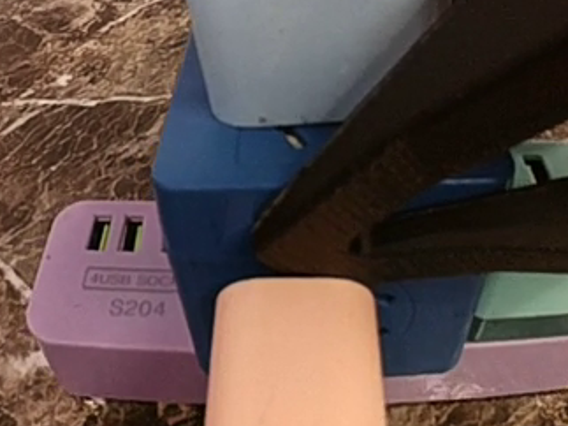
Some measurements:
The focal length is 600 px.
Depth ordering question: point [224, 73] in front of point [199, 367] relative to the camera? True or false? true
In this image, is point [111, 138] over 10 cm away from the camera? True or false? true
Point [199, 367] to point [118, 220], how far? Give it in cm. 5
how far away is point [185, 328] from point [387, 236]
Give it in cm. 7
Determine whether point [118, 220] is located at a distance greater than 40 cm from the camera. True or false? false
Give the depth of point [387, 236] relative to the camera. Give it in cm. 9
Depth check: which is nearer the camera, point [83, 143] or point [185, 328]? point [185, 328]
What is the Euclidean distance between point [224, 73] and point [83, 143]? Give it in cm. 16
